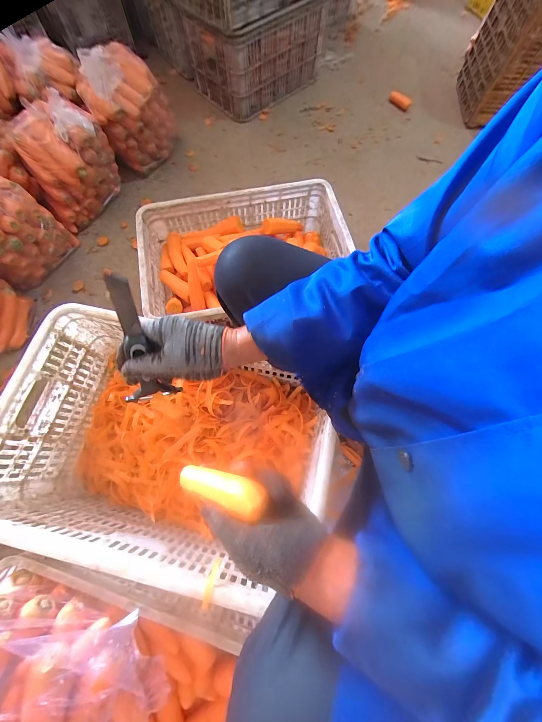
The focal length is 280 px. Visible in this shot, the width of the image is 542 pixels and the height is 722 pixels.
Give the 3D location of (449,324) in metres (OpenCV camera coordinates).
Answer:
(0.127, -0.026, 0.198)

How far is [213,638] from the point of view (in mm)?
434

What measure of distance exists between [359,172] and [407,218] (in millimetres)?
1123

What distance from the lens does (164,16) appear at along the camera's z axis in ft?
4.940

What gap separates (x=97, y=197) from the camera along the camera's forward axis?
104.4 centimetres

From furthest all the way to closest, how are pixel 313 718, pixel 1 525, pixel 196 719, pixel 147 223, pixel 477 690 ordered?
pixel 147 223, pixel 196 719, pixel 1 525, pixel 313 718, pixel 477 690

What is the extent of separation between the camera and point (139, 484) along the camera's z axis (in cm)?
67.7

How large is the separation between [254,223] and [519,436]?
0.860 metres

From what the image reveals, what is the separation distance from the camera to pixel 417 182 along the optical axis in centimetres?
115.3

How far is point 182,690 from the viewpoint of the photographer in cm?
47.9

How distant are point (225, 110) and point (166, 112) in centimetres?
41.8

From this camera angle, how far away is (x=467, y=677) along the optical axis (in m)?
0.214

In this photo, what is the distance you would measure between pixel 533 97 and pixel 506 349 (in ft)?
0.556

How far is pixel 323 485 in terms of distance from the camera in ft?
1.502

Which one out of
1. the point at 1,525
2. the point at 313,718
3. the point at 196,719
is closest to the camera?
the point at 313,718

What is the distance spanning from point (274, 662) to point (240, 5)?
1870 mm

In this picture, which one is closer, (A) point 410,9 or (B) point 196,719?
(B) point 196,719

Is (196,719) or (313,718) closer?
(313,718)

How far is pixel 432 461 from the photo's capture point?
23.3 cm

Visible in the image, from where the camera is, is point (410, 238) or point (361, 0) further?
point (361, 0)

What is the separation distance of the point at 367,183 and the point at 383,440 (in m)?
1.203

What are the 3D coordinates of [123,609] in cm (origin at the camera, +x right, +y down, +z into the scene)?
(-23.2, 39.2, 43.8)

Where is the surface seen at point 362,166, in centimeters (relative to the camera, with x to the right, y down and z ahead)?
(39.2, -83.6, 118.0)
